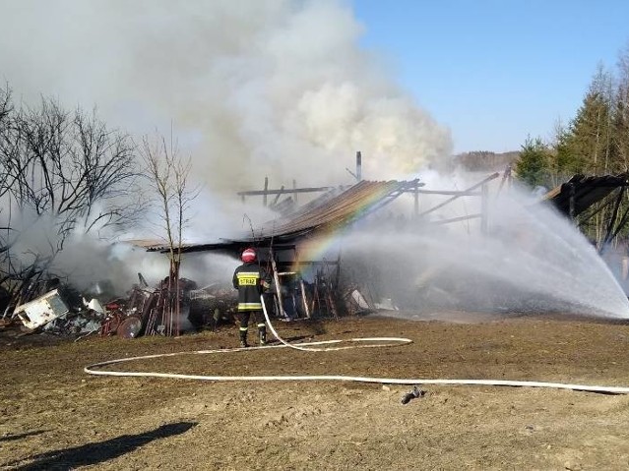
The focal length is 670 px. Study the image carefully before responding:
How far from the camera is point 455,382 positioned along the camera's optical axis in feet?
25.8

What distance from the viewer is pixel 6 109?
1941cm

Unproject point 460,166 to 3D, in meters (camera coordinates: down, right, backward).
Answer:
(-3.88, 8.21, -37.56)

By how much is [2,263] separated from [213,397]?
1290 centimetres

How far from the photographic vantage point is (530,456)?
5.38 metres

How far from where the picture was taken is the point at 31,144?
18.9m

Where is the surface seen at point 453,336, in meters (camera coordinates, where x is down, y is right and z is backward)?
(1.78, 2.44, -11.72)

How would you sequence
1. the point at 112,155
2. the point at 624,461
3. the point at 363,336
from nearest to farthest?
the point at 624,461 < the point at 363,336 < the point at 112,155

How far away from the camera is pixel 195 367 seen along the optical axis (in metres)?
9.85

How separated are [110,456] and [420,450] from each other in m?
2.69

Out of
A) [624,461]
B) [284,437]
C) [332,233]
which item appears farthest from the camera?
[332,233]

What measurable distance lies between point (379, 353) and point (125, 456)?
508 centimetres

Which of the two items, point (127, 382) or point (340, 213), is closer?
point (127, 382)

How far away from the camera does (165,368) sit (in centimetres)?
986

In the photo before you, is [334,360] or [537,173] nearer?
[334,360]

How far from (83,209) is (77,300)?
13.0ft

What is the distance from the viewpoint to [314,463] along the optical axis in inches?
218

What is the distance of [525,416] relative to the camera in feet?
21.6

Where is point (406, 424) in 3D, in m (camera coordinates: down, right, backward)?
(1.84, 0.89, -6.52)

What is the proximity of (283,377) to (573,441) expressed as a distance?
12.8 ft

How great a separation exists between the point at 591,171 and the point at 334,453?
40744mm

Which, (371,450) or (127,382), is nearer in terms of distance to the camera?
(371,450)

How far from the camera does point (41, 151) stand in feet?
63.4
